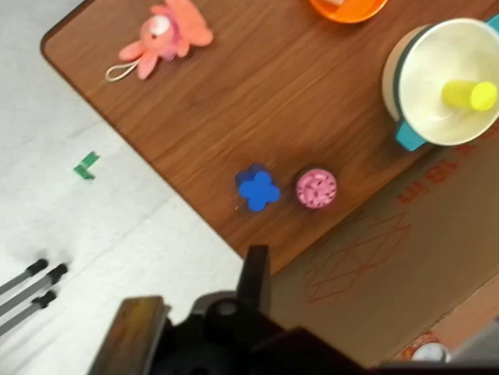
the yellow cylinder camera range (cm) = 47.8
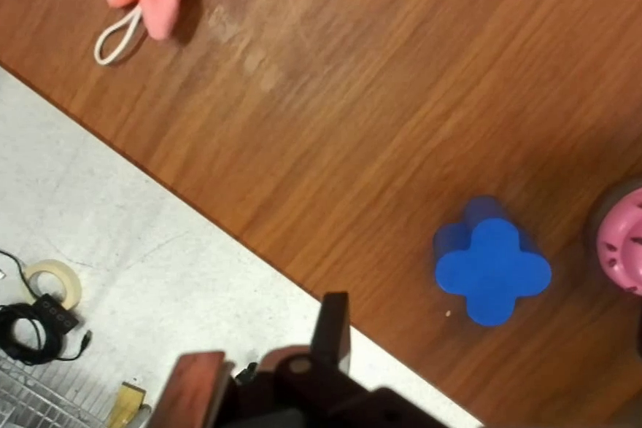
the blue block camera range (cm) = 19.8
